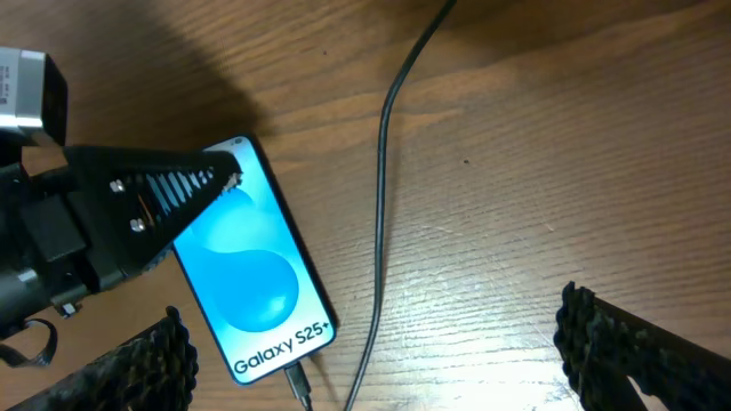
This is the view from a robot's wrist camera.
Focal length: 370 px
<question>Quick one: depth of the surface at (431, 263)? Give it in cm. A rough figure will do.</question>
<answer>About 24 centimeters.</answer>
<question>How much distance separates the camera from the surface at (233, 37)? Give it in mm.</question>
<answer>About 250 millimeters.</answer>
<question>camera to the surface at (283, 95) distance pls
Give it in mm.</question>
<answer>About 247 millimeters.</answer>
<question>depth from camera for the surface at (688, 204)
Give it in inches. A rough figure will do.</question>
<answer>About 8 inches.</answer>
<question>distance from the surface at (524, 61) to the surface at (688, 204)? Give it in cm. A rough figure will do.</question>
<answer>About 12 centimeters.</answer>
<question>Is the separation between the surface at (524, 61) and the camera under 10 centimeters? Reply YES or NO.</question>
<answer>NO.</answer>
